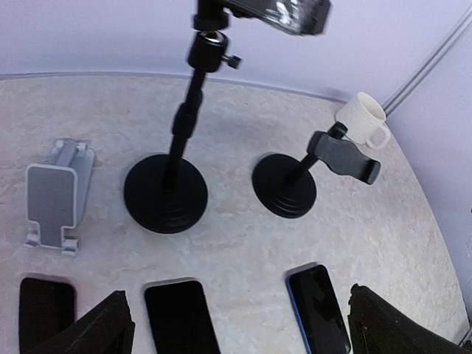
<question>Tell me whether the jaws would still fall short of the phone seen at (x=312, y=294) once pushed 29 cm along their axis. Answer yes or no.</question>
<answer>No.</answer>
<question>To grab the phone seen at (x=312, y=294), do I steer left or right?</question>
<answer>Right.</answer>
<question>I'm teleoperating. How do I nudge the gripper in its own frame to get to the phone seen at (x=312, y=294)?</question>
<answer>10.4 cm right, 20.0 cm down, 15.8 cm forward.</answer>
